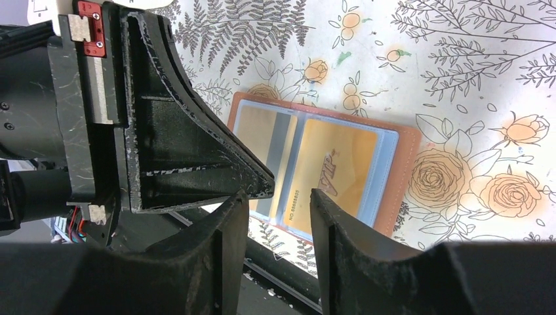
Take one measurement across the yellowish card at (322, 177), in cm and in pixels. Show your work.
True size: about 5.5 cm
Edges: (294, 171), (364, 188)
Size in pixels = sqrt((364 - 294)^2 + (188 - 171)^2) = 72 px
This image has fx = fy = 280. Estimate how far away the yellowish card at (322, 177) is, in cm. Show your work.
Depth = focal length * true size / size in pixels = 280 * 5.5 / 72 = 21.4 cm
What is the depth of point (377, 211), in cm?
19.4
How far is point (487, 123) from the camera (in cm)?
17.2
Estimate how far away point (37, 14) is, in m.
0.433
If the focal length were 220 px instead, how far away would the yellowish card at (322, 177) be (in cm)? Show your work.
Depth = focal length * true size / size in pixels = 220 * 5.5 / 72 = 16.8 cm
